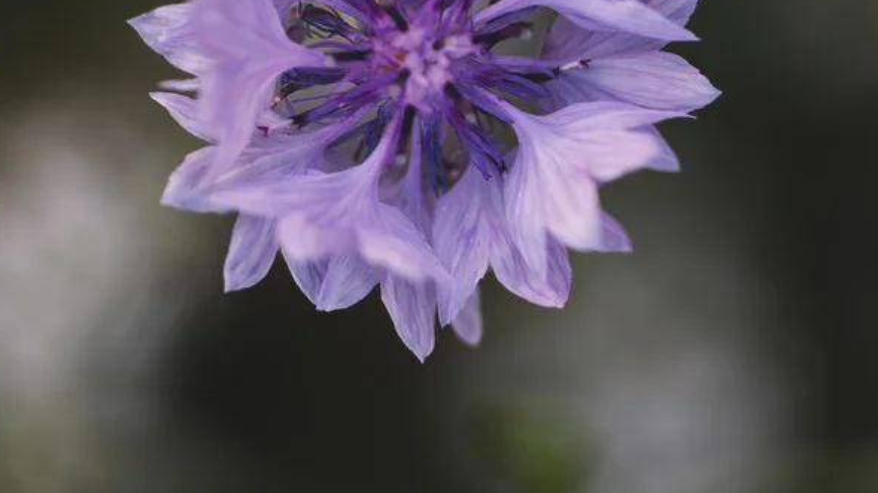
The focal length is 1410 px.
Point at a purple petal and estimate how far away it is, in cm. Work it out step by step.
Position in the image: (340, 219)
Opposite edges: (224, 186), (444, 270)
Apparent size = √((444 - 224)² + (270 - 186)²) = 235 px
Actual size ≈ 1.5 cm
Distance = focal length × actual size / apparent size = 1410 × 1.5 / 235 = 9.0 cm
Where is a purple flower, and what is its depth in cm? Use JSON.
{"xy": [419, 57], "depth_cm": 10.1}
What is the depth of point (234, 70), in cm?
9.1
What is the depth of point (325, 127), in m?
0.103
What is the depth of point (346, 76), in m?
0.102
